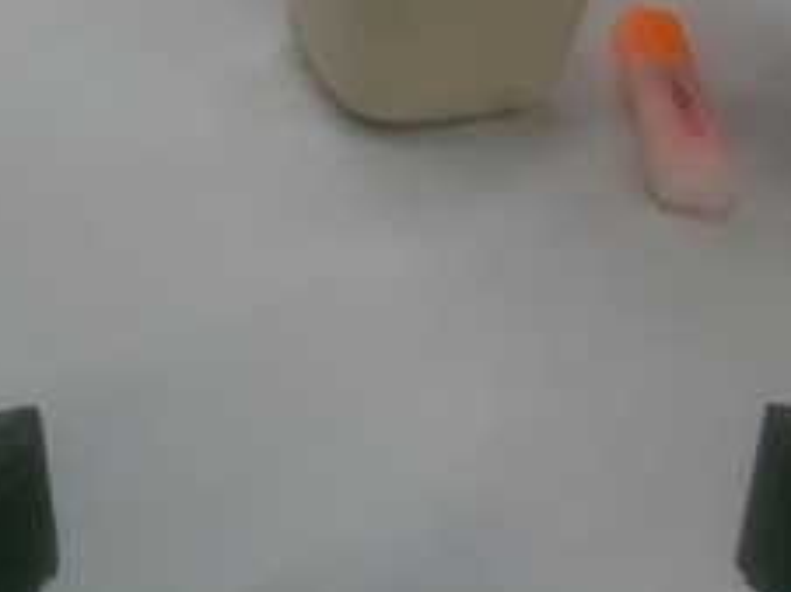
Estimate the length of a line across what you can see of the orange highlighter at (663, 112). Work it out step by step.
Real size ≈ 2.5 cm
Edge pixels: (634, 120), (709, 102)
Size in pixels = √((709 − 634)² + (120 − 102)²) = 77 px
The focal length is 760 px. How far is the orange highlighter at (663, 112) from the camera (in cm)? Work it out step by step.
Depth = focal length × real size ÷ size in pixels = 760 × 2.5 ÷ 77 = 24.7 cm
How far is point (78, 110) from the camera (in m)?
0.237
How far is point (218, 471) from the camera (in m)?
0.158
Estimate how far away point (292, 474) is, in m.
0.159
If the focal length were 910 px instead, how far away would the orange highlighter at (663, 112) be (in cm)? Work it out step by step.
Depth = focal length × real size ÷ size in pixels = 910 × 2.5 ÷ 77 = 29.5 cm
